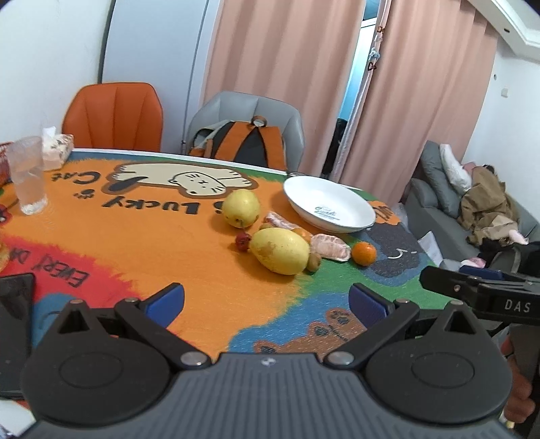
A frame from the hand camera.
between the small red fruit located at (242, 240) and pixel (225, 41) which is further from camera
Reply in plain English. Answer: It would be pixel (225, 41).
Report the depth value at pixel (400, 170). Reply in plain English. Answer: It's 76.3 inches away.
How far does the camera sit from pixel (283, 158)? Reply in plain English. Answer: Close to 35.0 inches.
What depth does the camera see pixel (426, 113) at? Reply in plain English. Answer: About 65.4 inches from the camera.
